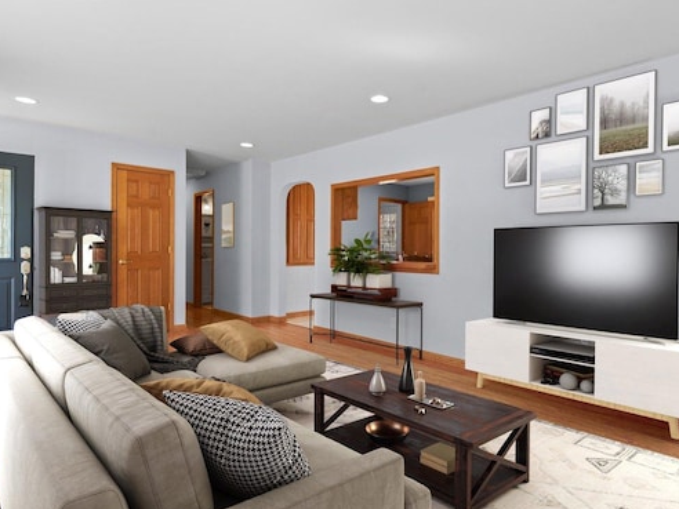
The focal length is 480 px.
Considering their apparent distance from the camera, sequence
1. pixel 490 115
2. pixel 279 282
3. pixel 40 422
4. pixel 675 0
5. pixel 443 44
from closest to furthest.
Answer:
1. pixel 40 422
2. pixel 675 0
3. pixel 443 44
4. pixel 490 115
5. pixel 279 282

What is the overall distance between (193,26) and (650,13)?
2.75 m

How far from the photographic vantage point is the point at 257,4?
9.17ft

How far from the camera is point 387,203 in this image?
29.2 feet

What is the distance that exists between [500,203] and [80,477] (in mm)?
4054

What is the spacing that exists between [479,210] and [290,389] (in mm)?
2518

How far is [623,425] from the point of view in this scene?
3181 mm

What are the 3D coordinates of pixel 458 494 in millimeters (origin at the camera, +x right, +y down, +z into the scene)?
(525, 1051, 2072)

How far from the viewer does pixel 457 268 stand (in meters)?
4.80

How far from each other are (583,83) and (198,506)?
13.3 feet

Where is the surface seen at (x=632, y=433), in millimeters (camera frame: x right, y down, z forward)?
(1916, 1171, 3040)

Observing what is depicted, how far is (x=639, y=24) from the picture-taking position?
2.88 metres

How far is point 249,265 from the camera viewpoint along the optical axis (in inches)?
296

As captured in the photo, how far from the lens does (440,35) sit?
10.2ft

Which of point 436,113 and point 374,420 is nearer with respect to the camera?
point 374,420

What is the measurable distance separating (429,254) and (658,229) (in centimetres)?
545

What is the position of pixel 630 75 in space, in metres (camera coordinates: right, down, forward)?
(2.18, -1.34, 3.51)

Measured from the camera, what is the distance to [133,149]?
6227 millimetres

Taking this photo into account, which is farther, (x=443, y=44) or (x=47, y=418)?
(x=443, y=44)

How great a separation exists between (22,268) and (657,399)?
19.3ft

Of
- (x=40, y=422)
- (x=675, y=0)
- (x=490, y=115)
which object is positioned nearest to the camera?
(x=40, y=422)

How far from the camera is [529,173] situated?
414 cm

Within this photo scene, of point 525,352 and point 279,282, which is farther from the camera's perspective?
point 279,282
